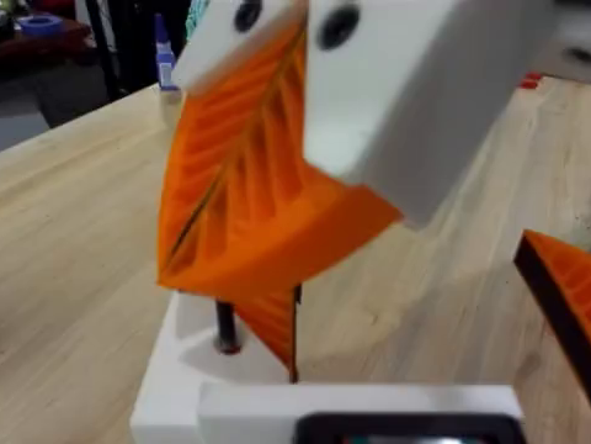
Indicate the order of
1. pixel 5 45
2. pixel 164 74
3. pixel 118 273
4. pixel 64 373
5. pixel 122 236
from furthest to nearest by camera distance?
pixel 5 45, pixel 164 74, pixel 122 236, pixel 118 273, pixel 64 373

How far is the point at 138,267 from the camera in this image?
0.42 m

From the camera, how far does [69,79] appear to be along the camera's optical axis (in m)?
3.09

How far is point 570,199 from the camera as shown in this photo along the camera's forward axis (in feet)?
1.72

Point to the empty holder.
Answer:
(181, 369)

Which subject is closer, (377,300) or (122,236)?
(377,300)

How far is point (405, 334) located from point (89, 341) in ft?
0.83

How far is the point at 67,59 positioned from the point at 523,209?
11.900ft

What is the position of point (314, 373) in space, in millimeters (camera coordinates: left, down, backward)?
(-14, 113, -334)

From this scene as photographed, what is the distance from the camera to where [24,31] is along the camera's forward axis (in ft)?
4.42

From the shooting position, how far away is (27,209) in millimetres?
494

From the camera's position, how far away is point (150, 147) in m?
0.61

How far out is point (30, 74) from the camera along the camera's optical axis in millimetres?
3125

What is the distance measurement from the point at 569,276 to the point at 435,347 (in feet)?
0.87

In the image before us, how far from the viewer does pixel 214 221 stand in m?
0.11

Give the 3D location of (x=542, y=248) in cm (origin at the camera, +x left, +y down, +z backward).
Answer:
(-6.7, 0.7, -11.9)

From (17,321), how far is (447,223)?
41.6 cm

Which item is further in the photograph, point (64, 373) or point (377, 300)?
point (377, 300)
